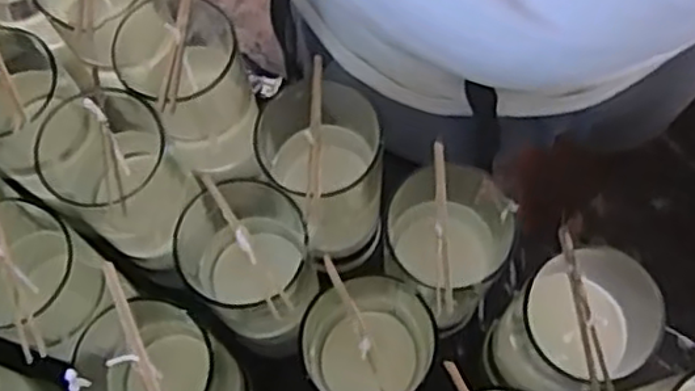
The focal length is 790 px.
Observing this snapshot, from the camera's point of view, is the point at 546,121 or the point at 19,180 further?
the point at 546,121

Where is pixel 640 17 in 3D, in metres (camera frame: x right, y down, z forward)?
(0.133, -0.080, 0.358)

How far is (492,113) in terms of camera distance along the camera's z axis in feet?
1.822

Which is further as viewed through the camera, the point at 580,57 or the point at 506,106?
the point at 506,106

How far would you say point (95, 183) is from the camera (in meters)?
0.507

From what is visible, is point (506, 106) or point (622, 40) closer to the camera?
point (622, 40)

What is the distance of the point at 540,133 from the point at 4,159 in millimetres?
380

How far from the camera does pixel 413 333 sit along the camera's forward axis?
46.7 centimetres

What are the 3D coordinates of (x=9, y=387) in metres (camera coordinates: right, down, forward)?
(-0.202, 0.115, 0.475)

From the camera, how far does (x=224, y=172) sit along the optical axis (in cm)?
55.1

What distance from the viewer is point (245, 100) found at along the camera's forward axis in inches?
20.11

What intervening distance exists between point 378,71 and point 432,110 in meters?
0.054

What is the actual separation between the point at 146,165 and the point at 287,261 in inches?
4.32

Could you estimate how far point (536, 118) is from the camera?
0.593 meters

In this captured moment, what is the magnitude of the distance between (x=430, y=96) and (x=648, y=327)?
242 mm

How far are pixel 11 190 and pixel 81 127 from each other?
0.195 feet

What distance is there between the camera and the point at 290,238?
0.502m

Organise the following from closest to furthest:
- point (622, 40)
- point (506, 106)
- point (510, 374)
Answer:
point (622, 40) → point (510, 374) → point (506, 106)

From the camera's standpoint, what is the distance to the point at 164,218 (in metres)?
0.509

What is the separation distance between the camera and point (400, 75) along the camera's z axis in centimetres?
55.3

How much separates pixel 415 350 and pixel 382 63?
200 mm

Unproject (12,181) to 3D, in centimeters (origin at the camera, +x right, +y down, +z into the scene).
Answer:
(-21.1, -0.9, 50.2)

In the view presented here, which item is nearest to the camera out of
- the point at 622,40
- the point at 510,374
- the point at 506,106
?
the point at 622,40
